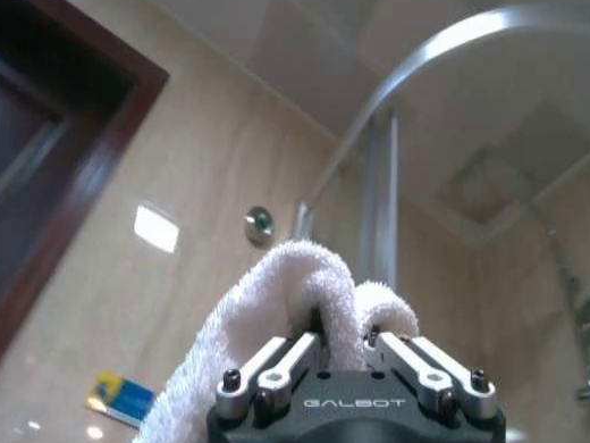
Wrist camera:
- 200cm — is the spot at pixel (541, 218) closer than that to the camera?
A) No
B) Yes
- B
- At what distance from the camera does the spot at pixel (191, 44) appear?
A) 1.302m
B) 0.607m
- A
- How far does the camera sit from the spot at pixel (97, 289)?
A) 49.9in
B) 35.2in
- B
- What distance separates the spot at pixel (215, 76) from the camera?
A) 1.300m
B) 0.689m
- A
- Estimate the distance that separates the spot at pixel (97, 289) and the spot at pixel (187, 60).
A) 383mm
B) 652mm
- B
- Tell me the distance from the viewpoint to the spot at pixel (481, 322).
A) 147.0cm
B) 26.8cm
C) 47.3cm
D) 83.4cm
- A
